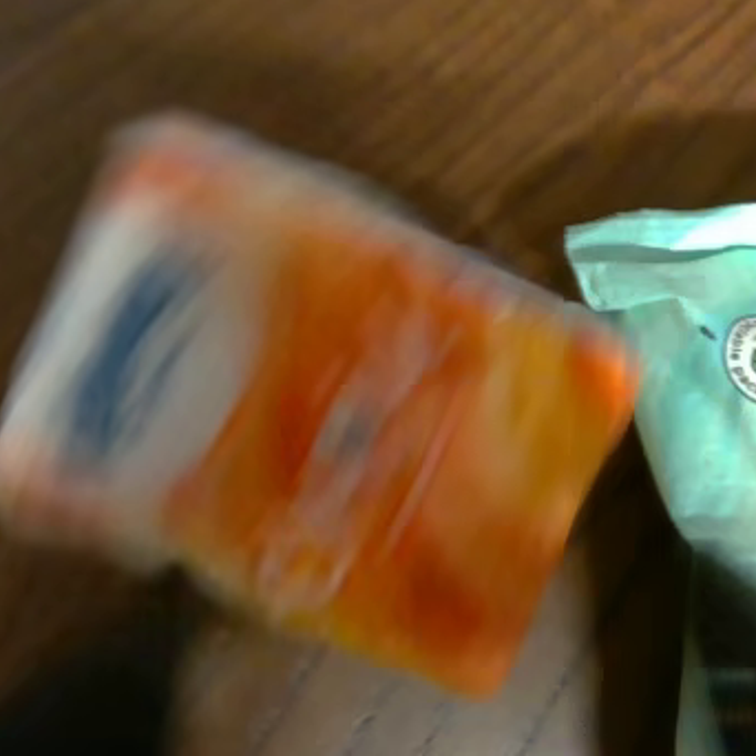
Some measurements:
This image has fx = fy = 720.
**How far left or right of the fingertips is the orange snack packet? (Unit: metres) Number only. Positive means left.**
0.012

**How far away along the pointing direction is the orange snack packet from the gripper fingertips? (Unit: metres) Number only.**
0.007

